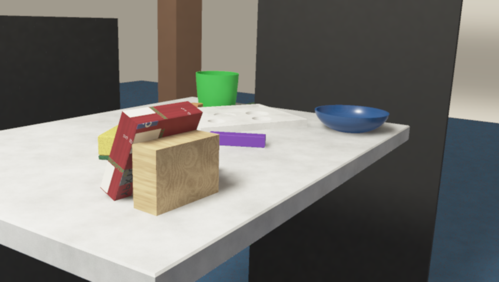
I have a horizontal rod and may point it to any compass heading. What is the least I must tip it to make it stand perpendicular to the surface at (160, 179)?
0°

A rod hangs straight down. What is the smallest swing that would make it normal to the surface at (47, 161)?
0°

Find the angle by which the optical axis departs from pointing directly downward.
77°

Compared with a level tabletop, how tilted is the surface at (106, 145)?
90°

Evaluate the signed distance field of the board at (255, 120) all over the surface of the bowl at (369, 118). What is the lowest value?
0.02 metres

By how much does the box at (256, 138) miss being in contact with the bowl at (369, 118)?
0.14 metres

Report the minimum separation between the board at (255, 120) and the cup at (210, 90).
0.01 metres

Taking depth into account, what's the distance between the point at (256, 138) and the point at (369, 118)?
0.22 metres

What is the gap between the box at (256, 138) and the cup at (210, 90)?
0.27 metres

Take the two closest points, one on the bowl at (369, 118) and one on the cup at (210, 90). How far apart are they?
0.21 metres

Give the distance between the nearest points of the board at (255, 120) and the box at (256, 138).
0.05 metres

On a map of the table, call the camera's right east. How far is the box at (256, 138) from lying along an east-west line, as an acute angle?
6°

